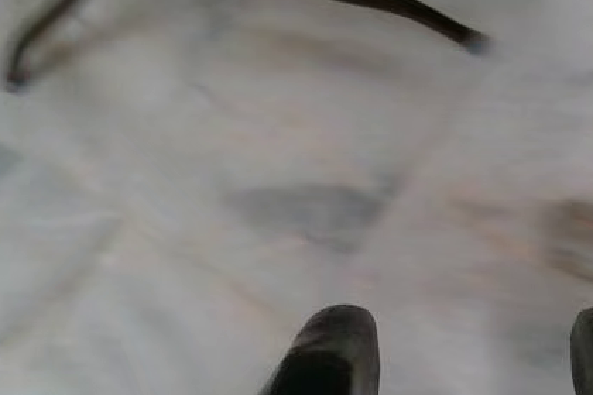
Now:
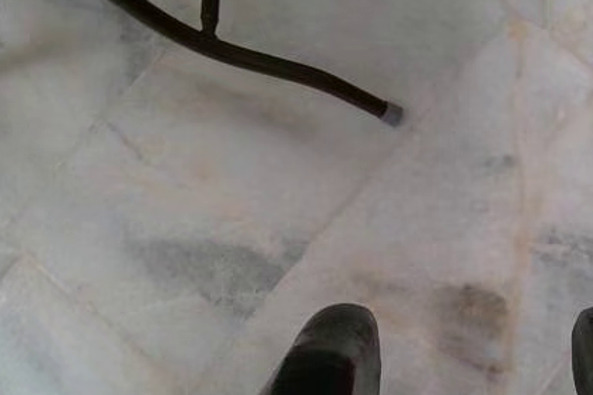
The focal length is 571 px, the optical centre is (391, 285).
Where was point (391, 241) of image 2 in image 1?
[488, 166]
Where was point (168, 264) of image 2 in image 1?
[268, 210]
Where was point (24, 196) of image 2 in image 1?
[122, 161]
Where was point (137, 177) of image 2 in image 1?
[229, 131]
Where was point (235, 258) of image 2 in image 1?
[333, 198]
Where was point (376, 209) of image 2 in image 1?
[469, 136]
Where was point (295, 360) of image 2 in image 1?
on the gripper
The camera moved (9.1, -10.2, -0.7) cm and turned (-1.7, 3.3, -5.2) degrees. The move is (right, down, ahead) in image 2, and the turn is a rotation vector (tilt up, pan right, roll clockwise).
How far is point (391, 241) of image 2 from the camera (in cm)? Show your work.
Same point in image 1: (488, 166)
Lens distortion: small
Without the rotation = (488, 166) rotated by (1.7, -3.3, 5.2) degrees = (466, 157)
Parallax in y = 157 - 241 = -84 px
Pixels from centre = 157 - 285 = -128 px
Depth = (focal length * move down - pixels from centre * move ahead) / parallax = (571 * (-10.2) - (-128) * (-0.7)) / (-84) = (-5824.2 - 89.6) / (-84) = -5913.8 / (-84) = 70.4 cm
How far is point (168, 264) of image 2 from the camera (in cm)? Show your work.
Same point in image 1: (268, 210)
Lens distortion: small
Without the rotation = (268, 210) rotated by (1.7, -3.3, 5.2) degrees = (241, 179)
Parallax in y = 179 - 264 = -85 px
Pixels from centre = 179 - 285 = -106 px
Depth = (focal length * move down - pixels from centre * move ahead) / parallax = (571 * (-10.2) - (-106) * (-0.7)) / (-85) = (-5824.2 - 74.2) / (-85) = -5898.4 / (-85) = 69.4 cm
